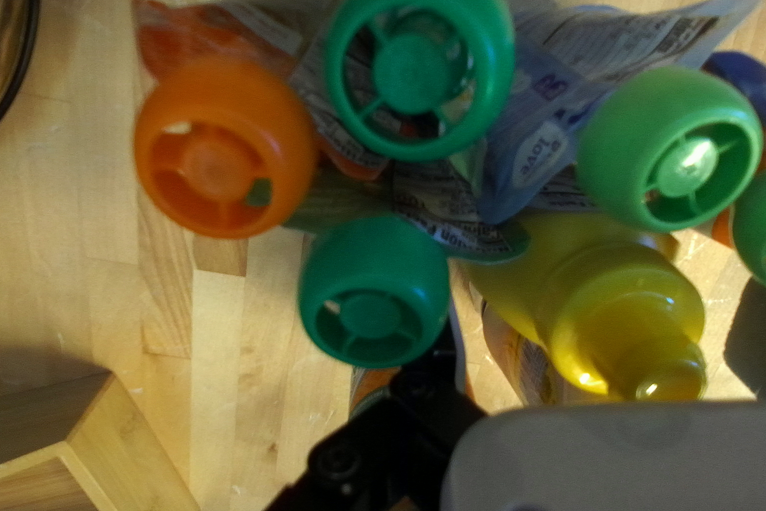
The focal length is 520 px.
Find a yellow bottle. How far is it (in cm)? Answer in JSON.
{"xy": [593, 294], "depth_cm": 12.8}
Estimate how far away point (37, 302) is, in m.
0.285
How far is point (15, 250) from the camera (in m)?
0.271
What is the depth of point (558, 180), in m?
0.139
